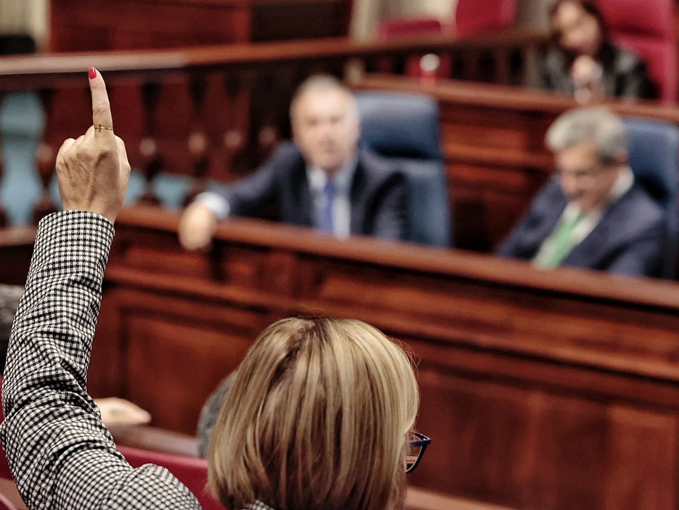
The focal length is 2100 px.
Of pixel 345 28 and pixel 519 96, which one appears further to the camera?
pixel 345 28

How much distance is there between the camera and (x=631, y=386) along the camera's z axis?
173 inches

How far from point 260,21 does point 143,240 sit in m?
4.16

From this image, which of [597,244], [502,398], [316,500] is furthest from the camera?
[597,244]

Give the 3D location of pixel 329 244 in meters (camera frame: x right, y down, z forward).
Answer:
(-0.02, -0.03, 4.97)

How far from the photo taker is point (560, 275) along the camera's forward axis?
4.55 meters

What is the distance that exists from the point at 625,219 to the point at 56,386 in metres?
3.89

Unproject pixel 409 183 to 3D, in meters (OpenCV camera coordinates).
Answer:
(0.21, -0.21, 6.36)

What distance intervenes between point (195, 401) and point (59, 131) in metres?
4.48

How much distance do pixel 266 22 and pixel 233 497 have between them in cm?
786

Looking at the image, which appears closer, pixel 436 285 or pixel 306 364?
pixel 306 364

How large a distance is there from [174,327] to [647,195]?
148cm

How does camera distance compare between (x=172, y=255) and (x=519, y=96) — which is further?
(x=519, y=96)

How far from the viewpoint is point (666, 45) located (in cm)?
906

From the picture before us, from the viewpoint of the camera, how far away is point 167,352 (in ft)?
17.4

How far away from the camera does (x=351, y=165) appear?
6145 millimetres

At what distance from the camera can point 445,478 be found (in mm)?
4700

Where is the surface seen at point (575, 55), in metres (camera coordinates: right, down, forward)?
(1.00, -0.84, 8.93)

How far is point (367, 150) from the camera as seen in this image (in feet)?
21.2

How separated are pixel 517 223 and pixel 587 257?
56.8 inches

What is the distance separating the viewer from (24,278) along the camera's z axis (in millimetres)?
5746

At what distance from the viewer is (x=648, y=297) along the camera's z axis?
4.34m

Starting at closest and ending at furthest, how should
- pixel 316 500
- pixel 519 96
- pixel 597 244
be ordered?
pixel 316 500 → pixel 597 244 → pixel 519 96
